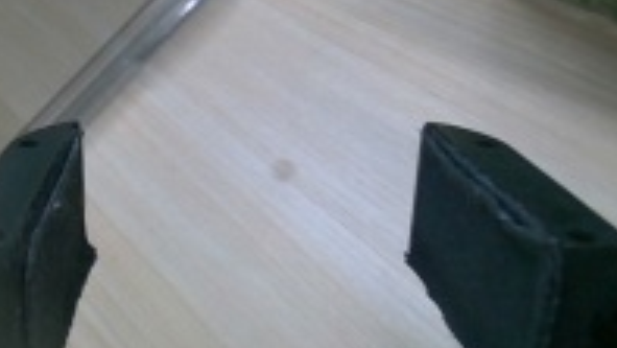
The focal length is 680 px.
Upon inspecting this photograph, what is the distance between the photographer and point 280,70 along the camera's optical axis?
0.654ft

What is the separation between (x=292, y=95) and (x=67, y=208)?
0.113 metres

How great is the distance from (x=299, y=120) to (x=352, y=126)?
1.5 centimetres

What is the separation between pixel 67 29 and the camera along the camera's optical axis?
237 millimetres

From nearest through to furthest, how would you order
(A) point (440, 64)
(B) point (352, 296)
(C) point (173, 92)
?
(B) point (352, 296)
(A) point (440, 64)
(C) point (173, 92)

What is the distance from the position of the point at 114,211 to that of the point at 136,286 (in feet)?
0.085

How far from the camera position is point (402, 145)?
0.578 feet

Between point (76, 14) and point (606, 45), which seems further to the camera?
point (76, 14)

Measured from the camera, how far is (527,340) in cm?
7.9

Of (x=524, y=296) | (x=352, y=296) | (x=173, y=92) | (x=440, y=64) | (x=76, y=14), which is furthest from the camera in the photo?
(x=76, y=14)

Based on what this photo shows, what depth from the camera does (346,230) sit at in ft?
0.558

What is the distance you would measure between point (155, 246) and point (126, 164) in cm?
3.1

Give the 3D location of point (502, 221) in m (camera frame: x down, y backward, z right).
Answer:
(0.005, -0.083, 0.022)

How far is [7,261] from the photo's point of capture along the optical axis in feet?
0.217

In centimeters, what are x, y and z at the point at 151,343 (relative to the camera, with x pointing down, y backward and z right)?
(4.3, -17.1, -4.0)

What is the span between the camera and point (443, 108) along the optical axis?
17.8 centimetres

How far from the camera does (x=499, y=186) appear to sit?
86 mm

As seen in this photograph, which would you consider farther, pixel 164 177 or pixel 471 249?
pixel 164 177

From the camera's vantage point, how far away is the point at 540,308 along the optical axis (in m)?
0.077

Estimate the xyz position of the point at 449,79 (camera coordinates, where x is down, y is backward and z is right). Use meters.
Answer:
(-0.024, -0.181, 0.035)

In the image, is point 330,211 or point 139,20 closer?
point 330,211

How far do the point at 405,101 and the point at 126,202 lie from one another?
83 millimetres

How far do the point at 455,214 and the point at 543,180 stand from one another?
12 millimetres
